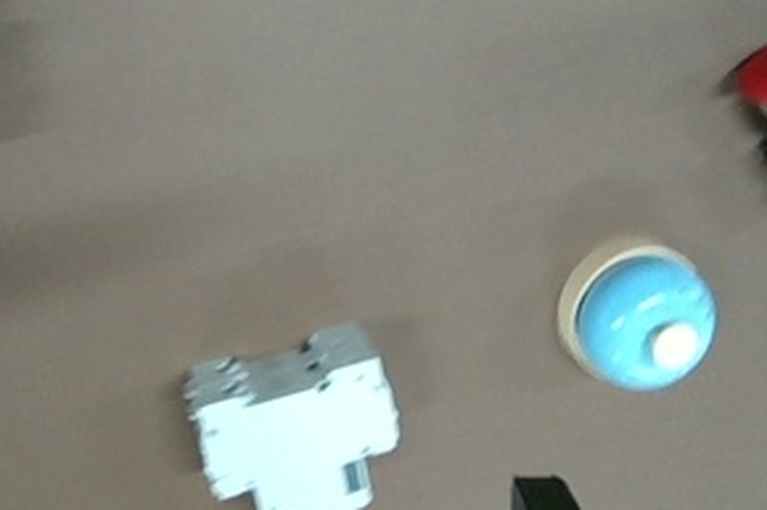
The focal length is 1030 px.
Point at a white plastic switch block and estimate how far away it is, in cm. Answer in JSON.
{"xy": [292, 424], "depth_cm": 40.5}
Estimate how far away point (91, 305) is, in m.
0.414
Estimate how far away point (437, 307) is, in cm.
44.5
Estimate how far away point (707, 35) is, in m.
0.436
